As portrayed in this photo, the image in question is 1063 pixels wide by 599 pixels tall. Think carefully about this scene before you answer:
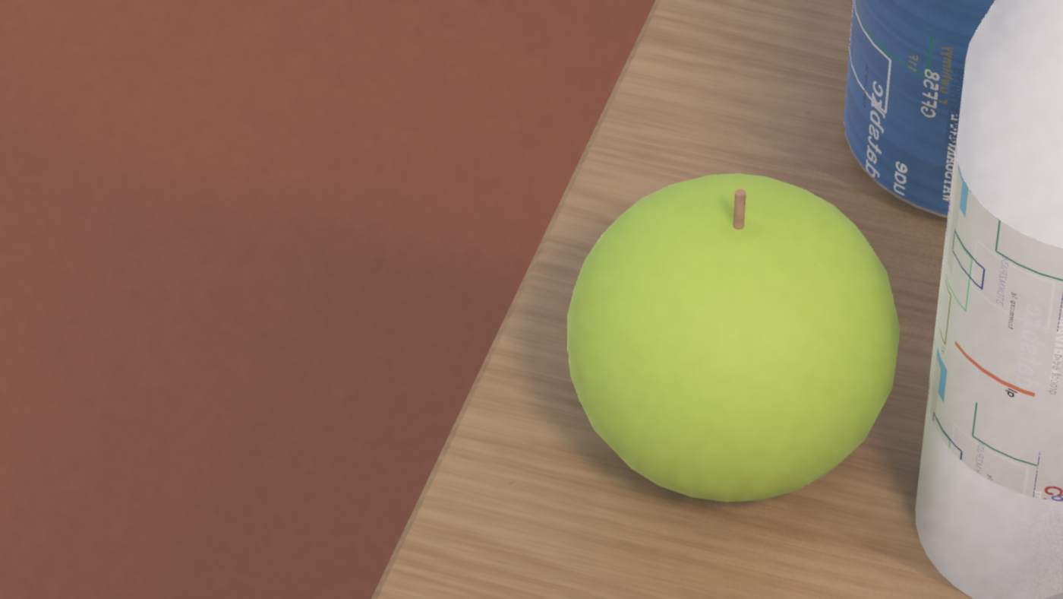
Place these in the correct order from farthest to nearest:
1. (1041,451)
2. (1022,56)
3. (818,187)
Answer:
(818,187) > (1041,451) > (1022,56)

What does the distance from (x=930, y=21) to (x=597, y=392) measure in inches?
5.14

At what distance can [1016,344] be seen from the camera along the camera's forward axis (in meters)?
0.751

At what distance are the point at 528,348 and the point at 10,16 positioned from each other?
1348 mm

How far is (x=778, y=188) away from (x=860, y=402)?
53mm

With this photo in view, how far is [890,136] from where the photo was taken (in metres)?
0.890

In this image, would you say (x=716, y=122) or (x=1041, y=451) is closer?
(x=1041, y=451)

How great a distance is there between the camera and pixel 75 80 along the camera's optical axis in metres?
2.122

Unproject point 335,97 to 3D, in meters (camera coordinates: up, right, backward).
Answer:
(0.120, -0.117, -2.112)

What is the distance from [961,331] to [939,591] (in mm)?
77

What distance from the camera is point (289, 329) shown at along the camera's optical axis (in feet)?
6.474

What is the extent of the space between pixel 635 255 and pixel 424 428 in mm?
1127

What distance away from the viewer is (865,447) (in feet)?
2.771

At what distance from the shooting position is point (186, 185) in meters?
2.057

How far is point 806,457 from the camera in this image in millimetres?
799

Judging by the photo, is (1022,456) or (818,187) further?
(818,187)

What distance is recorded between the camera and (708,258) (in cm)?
79.1

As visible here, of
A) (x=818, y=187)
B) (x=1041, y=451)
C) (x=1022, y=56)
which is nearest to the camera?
(x=1022, y=56)

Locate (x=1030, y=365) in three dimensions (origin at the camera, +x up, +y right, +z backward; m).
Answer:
(-0.014, 0.106, -0.753)

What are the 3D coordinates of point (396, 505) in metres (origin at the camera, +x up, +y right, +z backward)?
(-0.109, -0.071, -1.880)

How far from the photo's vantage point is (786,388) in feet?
2.579

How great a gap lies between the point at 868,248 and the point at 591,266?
0.063m

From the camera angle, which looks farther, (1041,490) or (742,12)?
(742,12)
